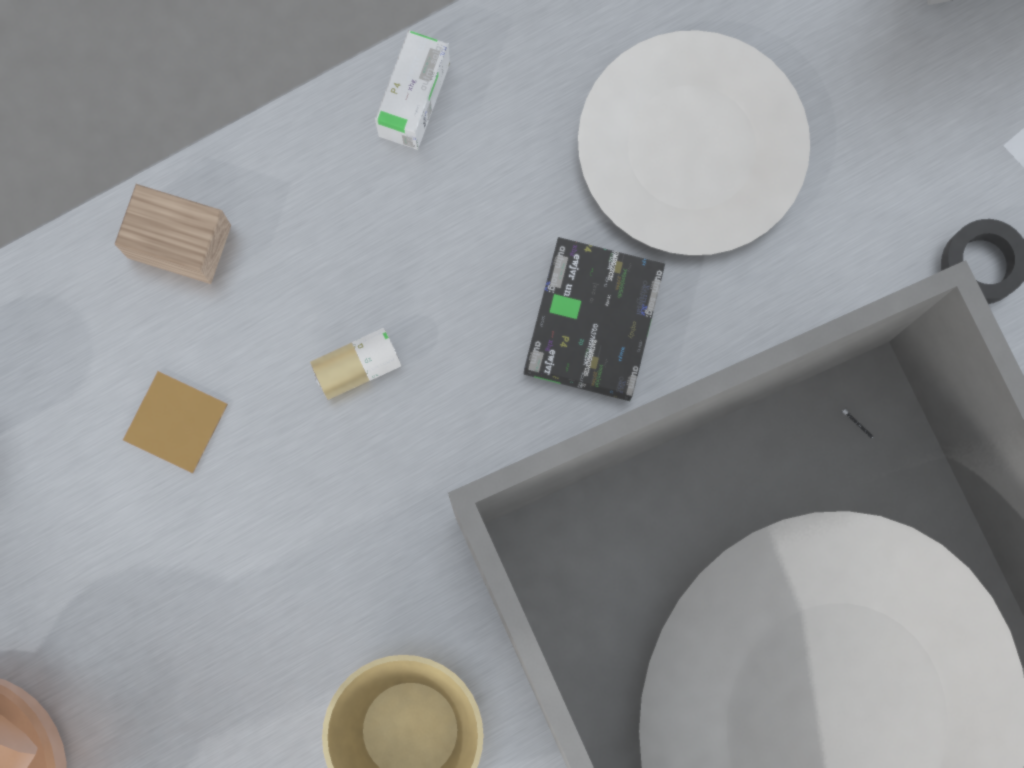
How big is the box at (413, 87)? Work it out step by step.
Actual size ≈ 6.7 cm
Edges: (394, 141), (431, 38)
Size in pixels = √((431 − 394)² + (141 − 38)²) = 109 px
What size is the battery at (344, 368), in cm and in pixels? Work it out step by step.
Actual size ≈ 5.1 cm
Edges: (316, 381), (392, 346)
Size in pixels = √((392 − 316)² + (381 − 346)²) = 84 px
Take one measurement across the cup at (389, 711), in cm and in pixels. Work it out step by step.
Actual size ≈ 8.4 cm
Edges: (326, 711), (478, 711)
Size in pixels = 478 − 326 = 152 px
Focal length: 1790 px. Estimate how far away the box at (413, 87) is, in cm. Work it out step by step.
Distance from the camera = focal length × actual size ÷ size in pixels = 1790 × 6.7 ÷ 109 = 110.0 cm
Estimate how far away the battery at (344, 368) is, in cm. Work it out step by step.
Distance from the camera = focal length × actual size ÷ size in pixels = 1790 × 5.1 ÷ 84 = 108.7 cm
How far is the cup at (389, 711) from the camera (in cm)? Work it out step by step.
Distance from the camera = focal length × actual size ÷ size in pixels = 1790 × 8.4 ÷ 152 = 98.9 cm
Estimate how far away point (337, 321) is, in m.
1.112
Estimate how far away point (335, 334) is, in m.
1.111
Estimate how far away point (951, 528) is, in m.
1.092
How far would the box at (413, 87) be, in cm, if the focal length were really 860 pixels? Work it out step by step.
Distance from the camera = focal length × actual size ÷ size in pixels = 860 × 6.7 ÷ 109 = 52.9 cm
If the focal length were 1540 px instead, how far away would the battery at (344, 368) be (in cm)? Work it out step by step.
Distance from the camera = focal length × actual size ÷ size in pixels = 1540 × 5.1 ÷ 84 = 93.5 cm
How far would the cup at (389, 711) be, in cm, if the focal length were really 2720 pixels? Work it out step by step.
Distance from the camera = focal length × actual size ÷ size in pixels = 2720 × 8.4 ÷ 152 = 150.3 cm
